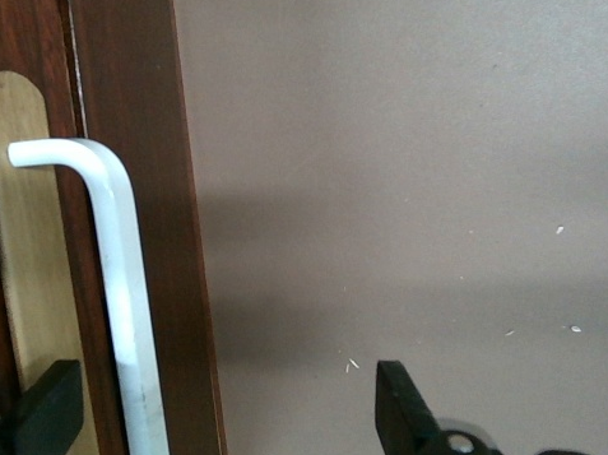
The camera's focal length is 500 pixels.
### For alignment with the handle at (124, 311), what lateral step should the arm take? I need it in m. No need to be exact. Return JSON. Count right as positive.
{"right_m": -0.03}

